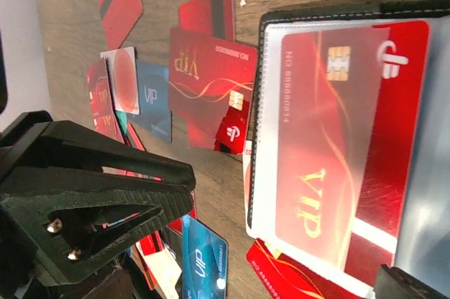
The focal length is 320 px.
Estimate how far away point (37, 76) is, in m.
0.587
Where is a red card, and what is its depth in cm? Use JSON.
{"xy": [119, 2], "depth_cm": 26.0}
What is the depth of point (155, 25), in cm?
22.0
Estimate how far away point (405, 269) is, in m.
0.100
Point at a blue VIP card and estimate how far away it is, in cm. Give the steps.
Position in the image: (153, 118)
Endpoints: (149, 62), (149, 131)
Size in the image = 131 - 62 = 69 px
Actual size ≈ 5.3 cm
Distance from the camera = focal length × actual size / size in the image = 320 × 5.3 / 69 = 24.6 cm
